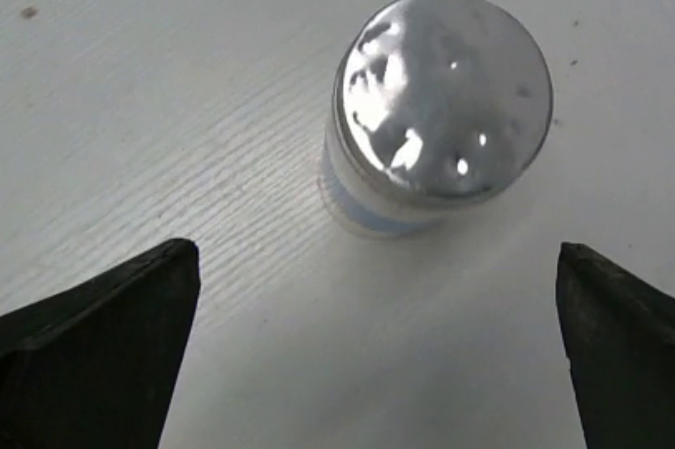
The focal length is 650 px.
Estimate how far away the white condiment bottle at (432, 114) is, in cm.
16.9
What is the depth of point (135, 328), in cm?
11.4
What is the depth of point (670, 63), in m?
0.348
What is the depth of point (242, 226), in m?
0.302
